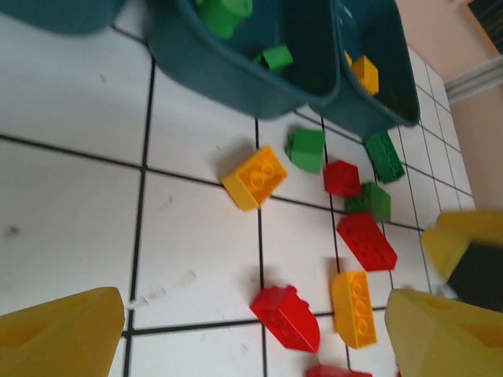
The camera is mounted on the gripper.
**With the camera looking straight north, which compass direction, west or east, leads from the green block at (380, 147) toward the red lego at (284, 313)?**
west

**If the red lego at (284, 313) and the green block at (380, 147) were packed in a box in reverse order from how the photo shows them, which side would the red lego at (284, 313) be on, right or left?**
right

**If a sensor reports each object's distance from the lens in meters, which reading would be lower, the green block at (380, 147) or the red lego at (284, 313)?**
the red lego

